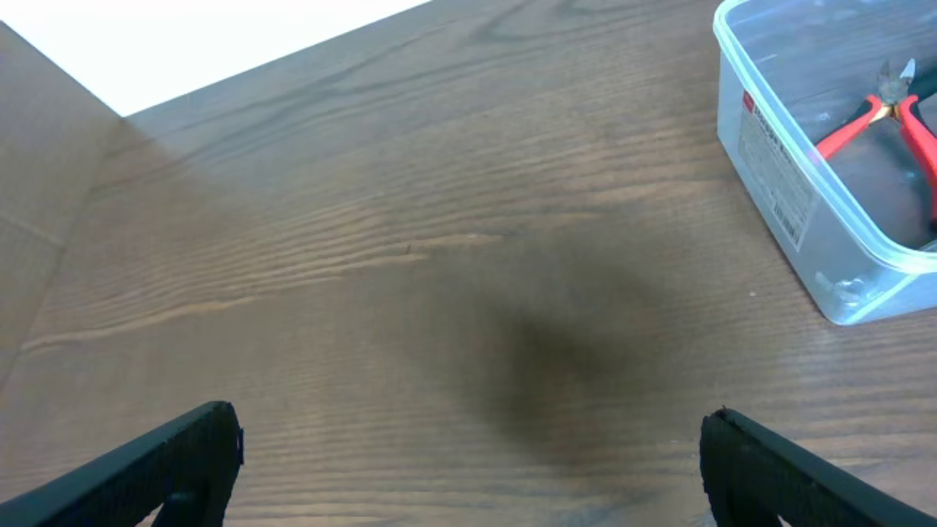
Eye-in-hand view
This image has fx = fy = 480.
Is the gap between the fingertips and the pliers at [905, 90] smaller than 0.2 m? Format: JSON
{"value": false}
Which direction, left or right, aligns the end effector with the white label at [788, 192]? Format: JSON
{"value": "right"}
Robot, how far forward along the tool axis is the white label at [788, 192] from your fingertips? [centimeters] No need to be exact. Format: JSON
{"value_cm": 17}
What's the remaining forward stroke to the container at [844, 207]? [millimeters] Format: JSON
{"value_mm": 115}
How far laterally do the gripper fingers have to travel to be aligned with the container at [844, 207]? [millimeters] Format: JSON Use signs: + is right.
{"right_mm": 155}
